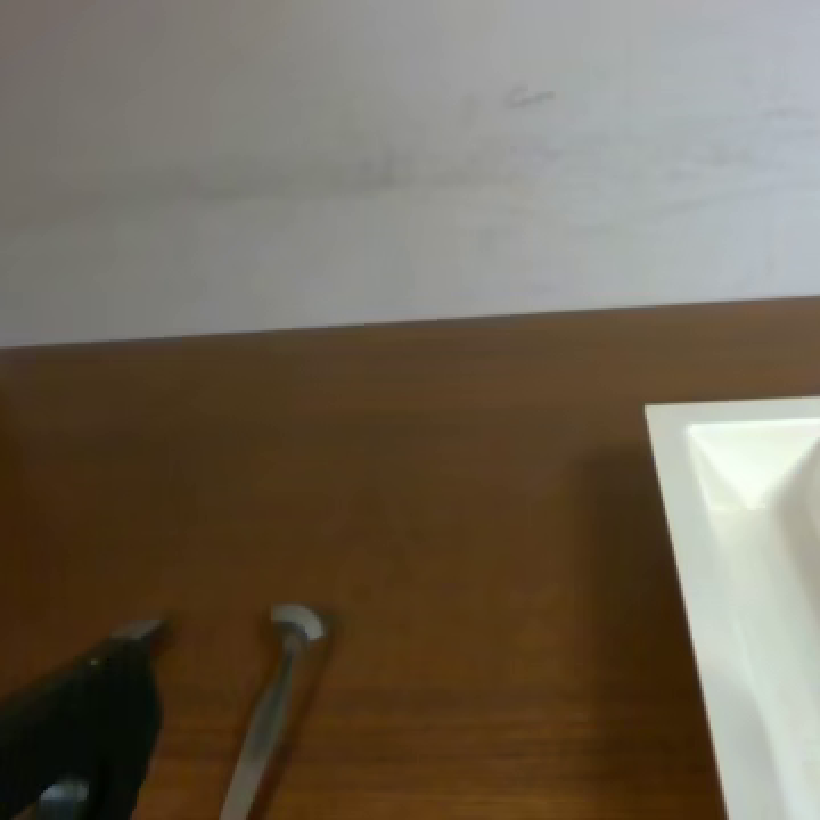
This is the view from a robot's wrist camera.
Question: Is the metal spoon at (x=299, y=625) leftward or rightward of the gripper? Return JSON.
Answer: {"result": "left"}

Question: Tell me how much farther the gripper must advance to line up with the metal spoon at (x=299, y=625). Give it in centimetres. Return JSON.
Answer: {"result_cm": 18.7}

